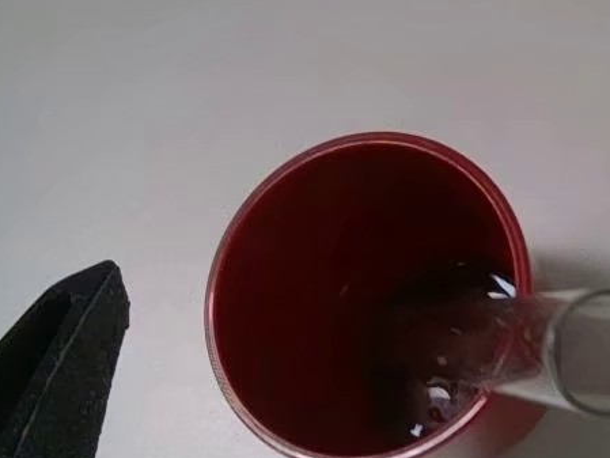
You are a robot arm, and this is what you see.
For the surface at (432, 301) and the surface at (7, 102), which is farther from the camera?
the surface at (7, 102)

Which has the larger distance to the camera, the surface at (118, 137) or the dark red cup near (349, 296)?
the surface at (118, 137)

Need depth of the surface at (186, 434) from the camera. In millimetres, please. No need to be exact.
322mm

Based on this photo, what's the distance between the dark red cup near (349, 296) and the surface at (186, 434)? In millimetres, please. No need to be exact.
89mm

